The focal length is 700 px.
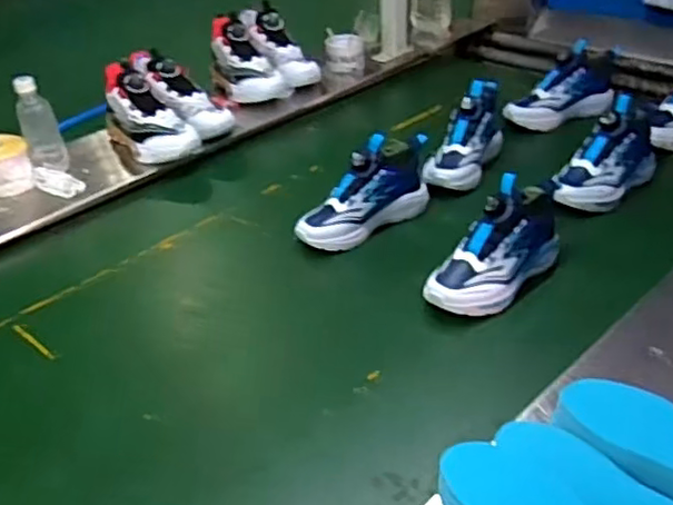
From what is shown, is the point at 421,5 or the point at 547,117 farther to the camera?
the point at 421,5

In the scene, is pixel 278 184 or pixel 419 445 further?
pixel 278 184

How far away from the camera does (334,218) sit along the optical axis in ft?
3.326

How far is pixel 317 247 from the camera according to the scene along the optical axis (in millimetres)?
1015

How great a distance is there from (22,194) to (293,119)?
552 mm

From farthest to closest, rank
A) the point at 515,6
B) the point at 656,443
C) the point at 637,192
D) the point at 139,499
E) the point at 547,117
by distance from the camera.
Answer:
the point at 515,6 > the point at 547,117 > the point at 637,192 > the point at 139,499 > the point at 656,443

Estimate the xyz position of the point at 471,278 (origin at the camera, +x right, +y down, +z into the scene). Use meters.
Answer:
(0.167, 0.034, 0.881)

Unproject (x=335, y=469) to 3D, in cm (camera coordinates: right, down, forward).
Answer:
(-0.1, 22.2, 69.7)

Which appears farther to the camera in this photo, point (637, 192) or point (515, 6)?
point (515, 6)

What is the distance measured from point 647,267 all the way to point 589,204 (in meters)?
0.158

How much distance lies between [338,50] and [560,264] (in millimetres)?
749

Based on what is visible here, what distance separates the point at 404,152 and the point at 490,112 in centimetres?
19.9

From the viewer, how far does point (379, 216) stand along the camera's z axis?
3.409 feet

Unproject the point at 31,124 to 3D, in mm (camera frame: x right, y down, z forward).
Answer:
(-508, -212, 1178)

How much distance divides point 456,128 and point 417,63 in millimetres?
558

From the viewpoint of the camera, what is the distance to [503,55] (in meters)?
1.699

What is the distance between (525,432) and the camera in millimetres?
625

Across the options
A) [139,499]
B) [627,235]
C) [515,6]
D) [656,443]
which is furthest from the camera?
[515,6]

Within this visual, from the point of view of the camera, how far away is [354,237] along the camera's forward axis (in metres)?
1.025

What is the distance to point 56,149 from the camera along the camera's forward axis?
47.89 inches

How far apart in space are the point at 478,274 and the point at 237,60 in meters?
0.750

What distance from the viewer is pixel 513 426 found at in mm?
636

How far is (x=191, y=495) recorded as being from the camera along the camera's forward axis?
686 mm
